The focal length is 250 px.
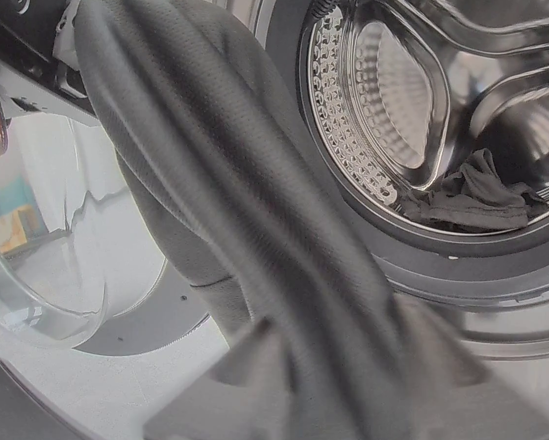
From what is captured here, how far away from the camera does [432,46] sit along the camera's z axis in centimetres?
27.8

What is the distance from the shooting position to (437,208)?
8.84 inches

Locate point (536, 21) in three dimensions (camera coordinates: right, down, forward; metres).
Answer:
(0.344, -0.257, 0.150)

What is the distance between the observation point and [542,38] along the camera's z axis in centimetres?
15.6

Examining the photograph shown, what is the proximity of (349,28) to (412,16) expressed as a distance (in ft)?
0.44

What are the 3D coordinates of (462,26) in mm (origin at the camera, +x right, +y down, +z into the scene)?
(262, -274, 228)

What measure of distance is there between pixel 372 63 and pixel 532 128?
0.31 meters

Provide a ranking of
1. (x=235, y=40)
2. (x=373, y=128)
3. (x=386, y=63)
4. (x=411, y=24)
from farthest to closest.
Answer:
(x=373, y=128) > (x=386, y=63) > (x=411, y=24) > (x=235, y=40)

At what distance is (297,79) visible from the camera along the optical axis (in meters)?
0.25

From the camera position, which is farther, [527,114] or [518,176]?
[518,176]

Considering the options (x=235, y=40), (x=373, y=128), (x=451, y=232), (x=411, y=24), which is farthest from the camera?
(x=373, y=128)

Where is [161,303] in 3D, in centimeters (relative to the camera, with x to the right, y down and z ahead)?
(-14.0, 10.4, 31.3)

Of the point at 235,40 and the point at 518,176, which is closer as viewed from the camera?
the point at 235,40

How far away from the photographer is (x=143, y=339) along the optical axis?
0.32m

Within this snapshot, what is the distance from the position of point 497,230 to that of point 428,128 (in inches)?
10.50

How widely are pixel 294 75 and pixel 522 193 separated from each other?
0.878 ft

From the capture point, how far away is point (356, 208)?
0.28 metres

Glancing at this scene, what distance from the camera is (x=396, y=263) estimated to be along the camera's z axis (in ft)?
0.73

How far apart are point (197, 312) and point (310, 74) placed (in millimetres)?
320

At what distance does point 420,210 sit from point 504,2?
33.7 cm

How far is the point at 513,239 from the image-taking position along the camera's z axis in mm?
159

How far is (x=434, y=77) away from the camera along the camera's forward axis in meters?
0.30

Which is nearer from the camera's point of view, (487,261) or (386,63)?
(487,261)
